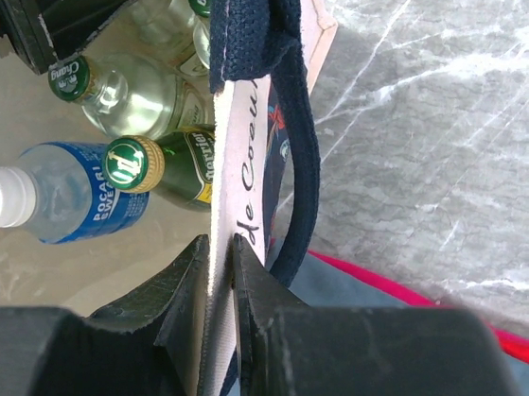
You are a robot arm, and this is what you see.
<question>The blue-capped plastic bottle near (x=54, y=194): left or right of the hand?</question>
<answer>left</answer>
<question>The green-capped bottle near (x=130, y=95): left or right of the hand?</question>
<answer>left</answer>
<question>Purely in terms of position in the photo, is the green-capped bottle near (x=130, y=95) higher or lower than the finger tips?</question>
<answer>higher</answer>
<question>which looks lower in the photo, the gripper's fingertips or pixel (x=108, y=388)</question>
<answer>pixel (x=108, y=388)</answer>
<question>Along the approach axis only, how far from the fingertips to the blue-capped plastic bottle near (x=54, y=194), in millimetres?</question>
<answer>47</answer>
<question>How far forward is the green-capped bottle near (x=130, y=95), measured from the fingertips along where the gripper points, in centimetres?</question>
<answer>11.5</answer>
